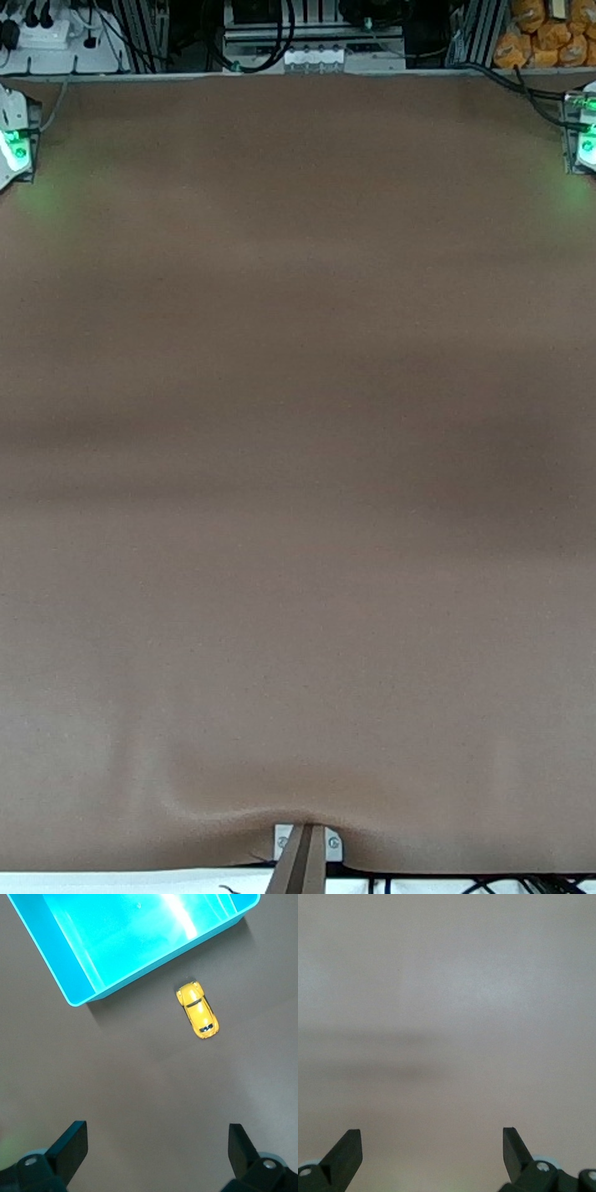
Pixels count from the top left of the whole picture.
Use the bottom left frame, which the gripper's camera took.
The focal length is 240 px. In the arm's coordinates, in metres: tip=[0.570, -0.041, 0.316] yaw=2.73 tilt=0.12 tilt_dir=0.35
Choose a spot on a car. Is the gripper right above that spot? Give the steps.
Car: pixel (197, 1010)
Where the gripper would land: (182, 1049)
Offset right in the picture ≈ 0.030 m
Offset up in the picture ≈ 0.076 m
Picture right, in the arm's axes = (cos(yaw), sin(yaw)) = (cos(2.73), sin(2.73)) = (-0.916, 0.400)
Picture up, in the arm's axes = (-sin(yaw), cos(yaw)) = (-0.400, -0.916)
Move = offset right × picture right + offset up × picture up = 0.030 × (-0.916, 0.400) + 0.076 × (-0.400, -0.916) = (-0.058, -0.058) m
New position = tip + move = (0.570, -0.041) + (-0.058, -0.058) = (0.512, -0.099) m
Length of the move = √((-0.058)² + (-0.058)²) = 0.082 m
Lined up (within 0.02 m)? 0.082 ≥ 0.02, so no
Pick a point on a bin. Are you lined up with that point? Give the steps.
Bin: pixel (134, 938)
Where the gripper would land: (182, 1049)
Offset right in the picture ≈ -0.085 m
Offset up in the picture ≈ 0.210 m
Picture right, in the arm's axes = (cos(yaw), sin(yaw)) = (cos(2.73), sin(2.73)) = (-0.916, 0.400)
Picture up, in the arm's axes = (-sin(yaw), cos(yaw)) = (-0.400, -0.916)
Move = offset right × picture right + offset up × picture up = -0.085 × (-0.916, 0.400) + 0.210 × (-0.400, -0.916) = (-0.006, -0.226) m
New position = tip + move = (0.570, -0.041) + (-0.006, -0.226) = (0.564, -0.267) m
Length of the move = √((-0.006)² + (-0.226)²) = 0.226 m
Lined up (within 0.02 m)? 0.226 ≥ 0.02, so no
